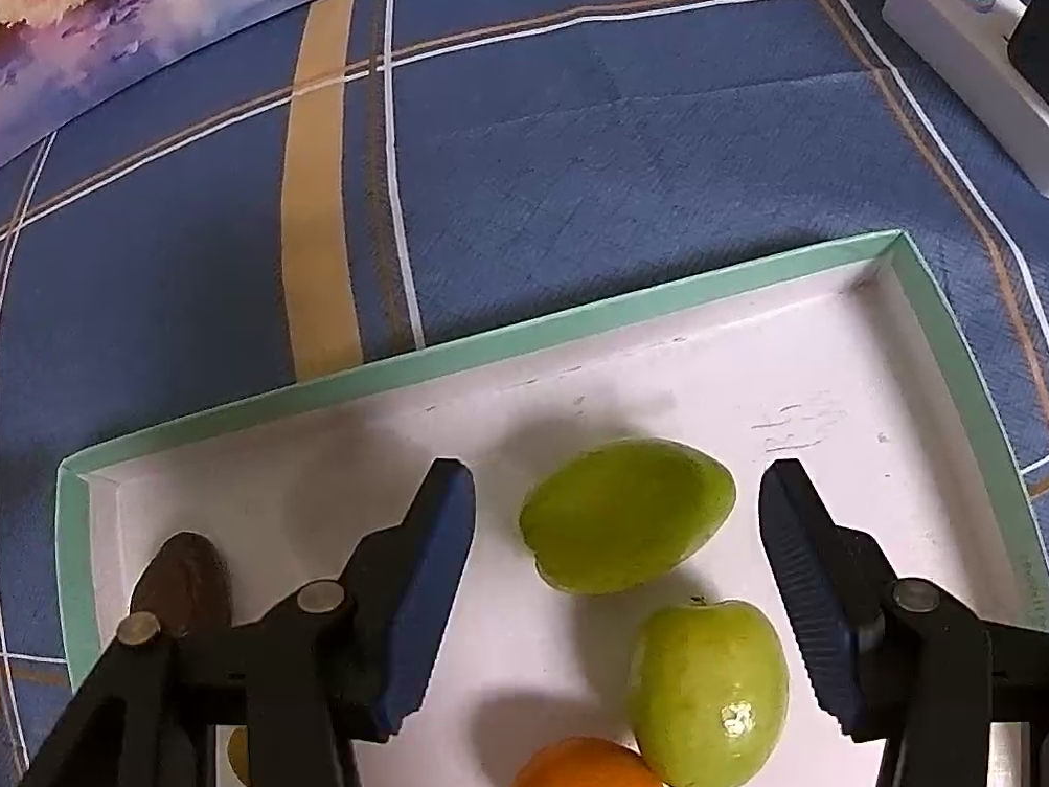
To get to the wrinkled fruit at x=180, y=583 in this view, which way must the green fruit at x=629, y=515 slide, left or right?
left
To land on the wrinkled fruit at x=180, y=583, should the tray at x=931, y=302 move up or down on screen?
down
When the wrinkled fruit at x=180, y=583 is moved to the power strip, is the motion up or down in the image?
up
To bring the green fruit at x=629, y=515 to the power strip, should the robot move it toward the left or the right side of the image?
right
